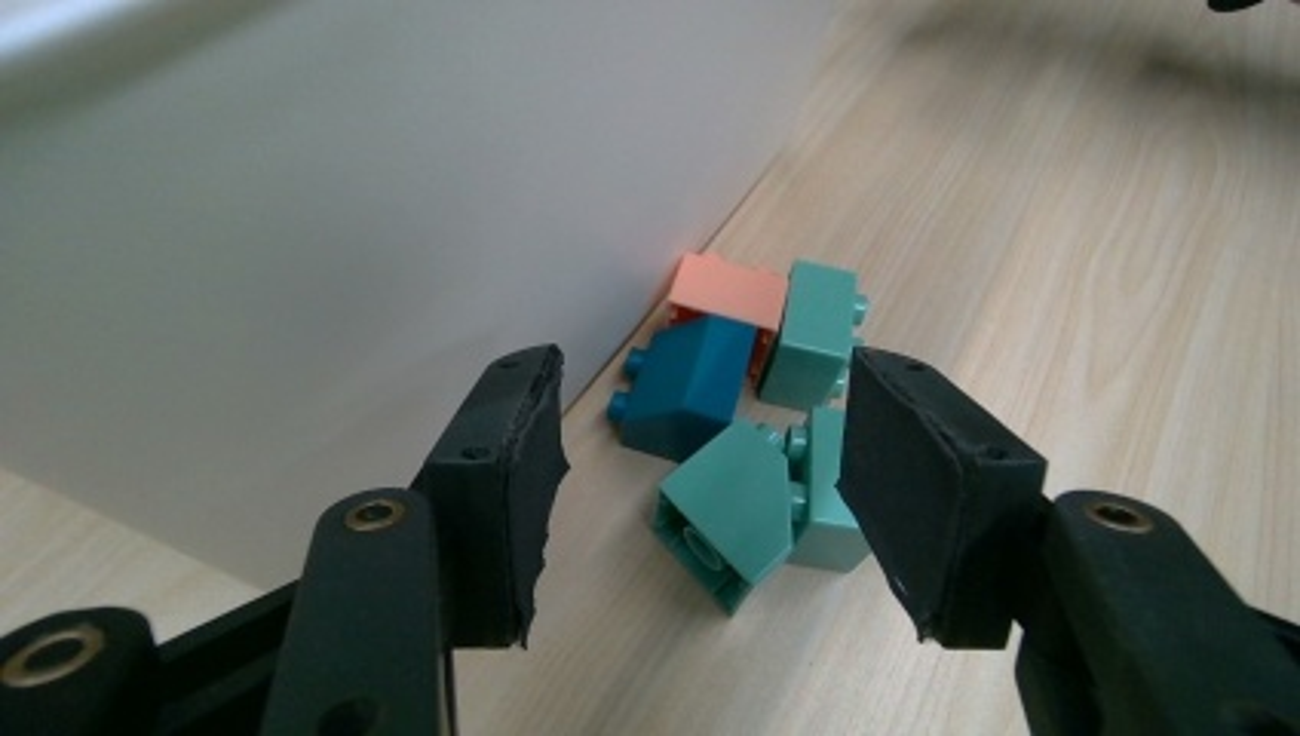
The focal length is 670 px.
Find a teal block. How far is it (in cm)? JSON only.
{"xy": [804, 375], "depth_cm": 18.9}
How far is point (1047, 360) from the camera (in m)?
0.219
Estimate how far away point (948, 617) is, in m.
0.075
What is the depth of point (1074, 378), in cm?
21.6
